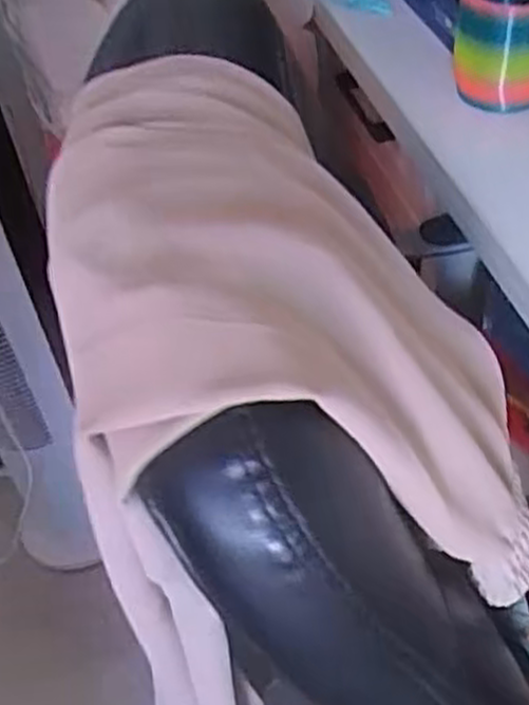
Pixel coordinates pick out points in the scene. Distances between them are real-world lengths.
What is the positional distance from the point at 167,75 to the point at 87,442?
203mm

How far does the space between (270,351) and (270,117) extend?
17.3 centimetres

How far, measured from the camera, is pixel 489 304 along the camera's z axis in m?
0.753

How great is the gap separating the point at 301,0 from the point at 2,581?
89.7cm

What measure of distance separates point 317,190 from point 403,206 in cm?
55.3

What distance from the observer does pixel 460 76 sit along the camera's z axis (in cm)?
68.0

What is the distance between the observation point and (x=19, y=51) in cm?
80.4

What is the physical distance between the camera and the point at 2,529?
125.5 cm

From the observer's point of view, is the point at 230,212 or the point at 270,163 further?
the point at 270,163

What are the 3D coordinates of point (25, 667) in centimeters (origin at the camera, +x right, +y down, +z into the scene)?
(-32.1, 42.8, 118.7)

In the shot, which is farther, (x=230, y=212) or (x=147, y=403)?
(x=230, y=212)

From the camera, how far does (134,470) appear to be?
0.976 feet

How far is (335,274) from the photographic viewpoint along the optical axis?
1.116 feet

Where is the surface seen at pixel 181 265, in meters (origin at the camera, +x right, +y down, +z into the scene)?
(-0.030, -0.032, 0.308)

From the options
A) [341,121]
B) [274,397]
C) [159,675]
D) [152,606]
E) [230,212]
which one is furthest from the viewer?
[341,121]

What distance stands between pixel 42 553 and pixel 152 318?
102.6 centimetres

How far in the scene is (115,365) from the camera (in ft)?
0.982

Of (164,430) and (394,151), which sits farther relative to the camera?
(394,151)

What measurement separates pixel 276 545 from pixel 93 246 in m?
0.134

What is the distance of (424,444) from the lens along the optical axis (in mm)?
366

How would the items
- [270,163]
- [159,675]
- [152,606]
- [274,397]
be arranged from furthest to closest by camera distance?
[159,675], [152,606], [270,163], [274,397]

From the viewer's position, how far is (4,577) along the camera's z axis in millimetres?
1249

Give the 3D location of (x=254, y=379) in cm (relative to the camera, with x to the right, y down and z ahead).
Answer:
(-0.3, 0.9, 28.2)
